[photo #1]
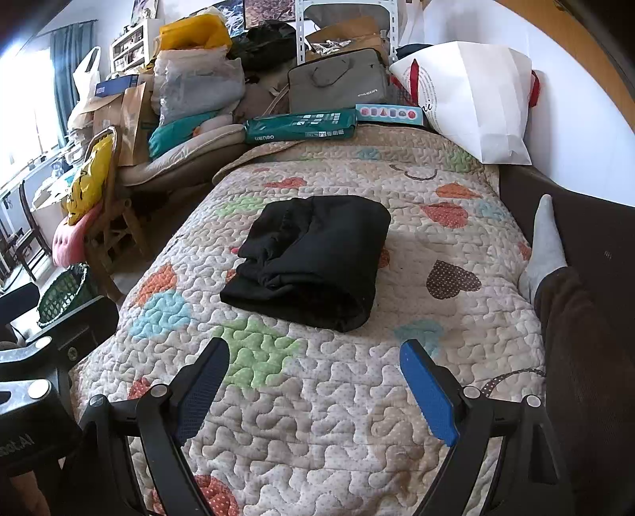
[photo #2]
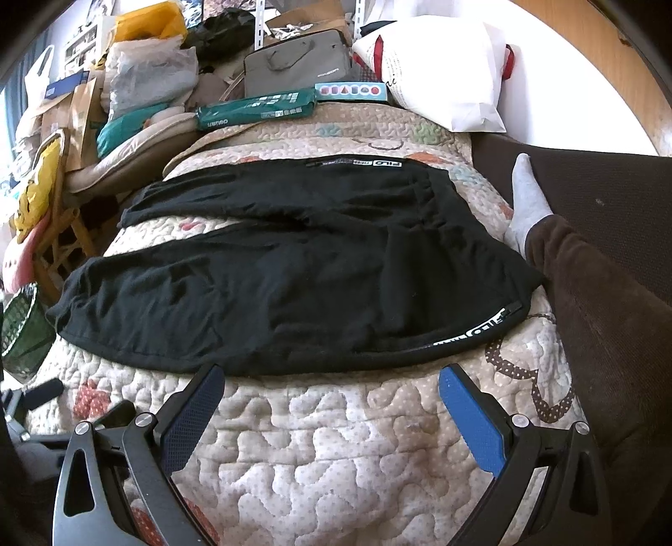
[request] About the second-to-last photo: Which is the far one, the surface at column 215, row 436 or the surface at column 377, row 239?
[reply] the surface at column 377, row 239
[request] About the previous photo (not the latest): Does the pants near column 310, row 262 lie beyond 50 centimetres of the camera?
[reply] no
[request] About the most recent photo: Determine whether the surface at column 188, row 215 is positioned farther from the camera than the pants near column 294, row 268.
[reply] yes
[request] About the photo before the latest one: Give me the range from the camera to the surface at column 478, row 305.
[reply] 24.9 centimetres
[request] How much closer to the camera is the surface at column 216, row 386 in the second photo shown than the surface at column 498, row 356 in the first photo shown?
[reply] 10.0 centimetres
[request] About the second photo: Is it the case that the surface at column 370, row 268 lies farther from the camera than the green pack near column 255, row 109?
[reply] no
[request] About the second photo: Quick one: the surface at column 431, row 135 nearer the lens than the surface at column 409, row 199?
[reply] no
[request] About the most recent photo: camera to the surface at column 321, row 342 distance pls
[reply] 17.1 centimetres
